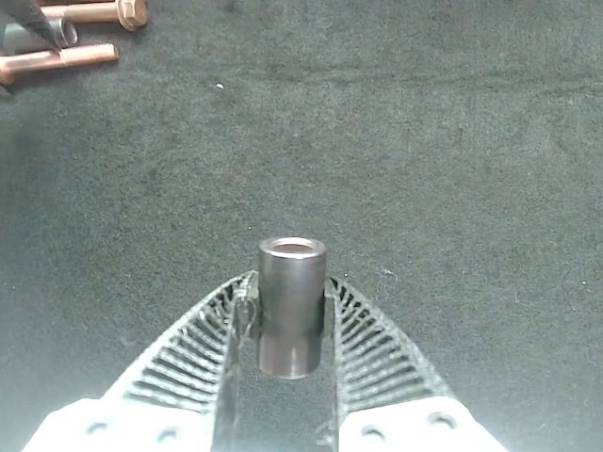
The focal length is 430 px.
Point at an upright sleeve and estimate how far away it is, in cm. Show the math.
Location: (293, 321)
Opposite edges: (260, 307), (324, 308)
Size in pixels = sqrt((324 - 260)^2 + (308 - 307)^2) = 64 px
Physical size ≈ 1.8 cm
Depth = focal length * physical size / size in pixels = 430 * 1.8 / 64 = 12.1 cm
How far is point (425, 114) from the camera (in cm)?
23.3
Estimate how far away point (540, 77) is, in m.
0.229
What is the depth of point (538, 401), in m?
0.194
